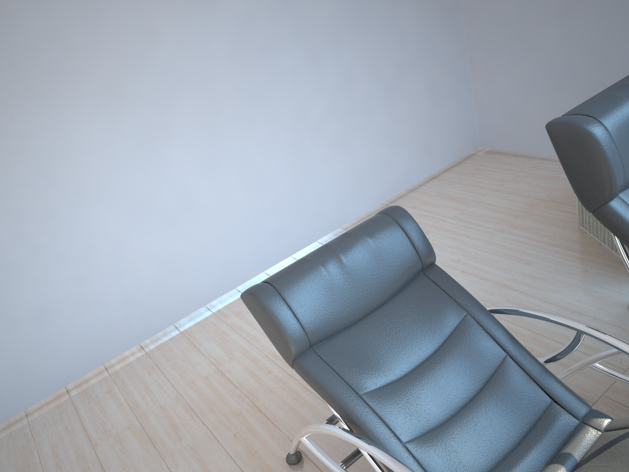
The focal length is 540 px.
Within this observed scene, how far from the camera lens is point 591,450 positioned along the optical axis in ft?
5.54

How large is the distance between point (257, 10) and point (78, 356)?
2.42 metres

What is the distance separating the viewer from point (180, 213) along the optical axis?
349 cm

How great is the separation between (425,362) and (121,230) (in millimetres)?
2137

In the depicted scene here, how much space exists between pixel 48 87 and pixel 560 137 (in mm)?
2534

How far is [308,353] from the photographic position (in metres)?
1.88

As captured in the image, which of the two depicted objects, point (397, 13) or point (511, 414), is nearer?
point (511, 414)

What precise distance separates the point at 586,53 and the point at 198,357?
132 inches

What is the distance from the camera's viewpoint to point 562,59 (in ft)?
13.0

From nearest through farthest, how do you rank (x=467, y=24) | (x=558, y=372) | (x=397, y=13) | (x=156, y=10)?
(x=558, y=372)
(x=156, y=10)
(x=397, y=13)
(x=467, y=24)

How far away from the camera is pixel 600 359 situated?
79.2 inches

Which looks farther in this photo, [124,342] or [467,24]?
[467,24]

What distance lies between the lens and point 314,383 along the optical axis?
1.82 meters

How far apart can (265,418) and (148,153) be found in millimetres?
1700

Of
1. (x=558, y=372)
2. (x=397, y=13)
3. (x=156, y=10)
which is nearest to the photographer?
(x=558, y=372)

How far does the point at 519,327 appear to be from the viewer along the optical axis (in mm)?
2799

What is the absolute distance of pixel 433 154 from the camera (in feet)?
15.4

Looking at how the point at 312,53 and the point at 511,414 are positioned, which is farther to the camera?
the point at 312,53

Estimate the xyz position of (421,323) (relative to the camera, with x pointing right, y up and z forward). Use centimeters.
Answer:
(39, -32, 200)

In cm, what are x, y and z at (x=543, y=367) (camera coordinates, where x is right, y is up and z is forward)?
(80, -46, 190)

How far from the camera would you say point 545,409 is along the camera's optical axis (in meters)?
1.83

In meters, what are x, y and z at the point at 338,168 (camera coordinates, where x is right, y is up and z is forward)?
(0.18, 0.51, 4.13)

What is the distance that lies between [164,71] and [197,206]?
0.85 metres
